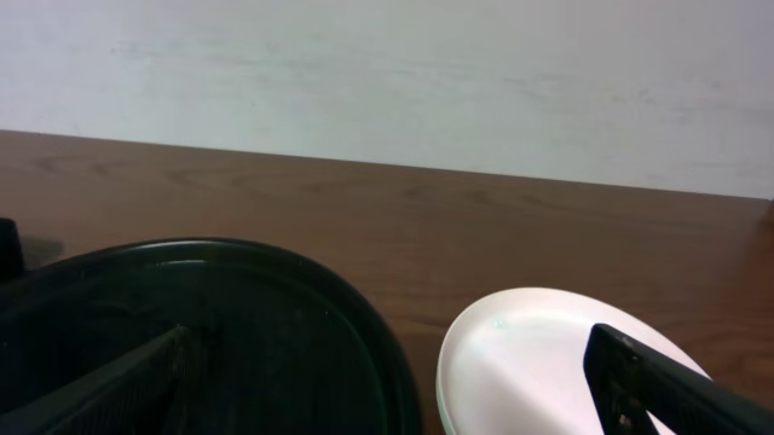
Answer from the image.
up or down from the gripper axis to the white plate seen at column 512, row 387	down
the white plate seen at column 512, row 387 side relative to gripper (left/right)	right
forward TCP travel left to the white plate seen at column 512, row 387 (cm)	13
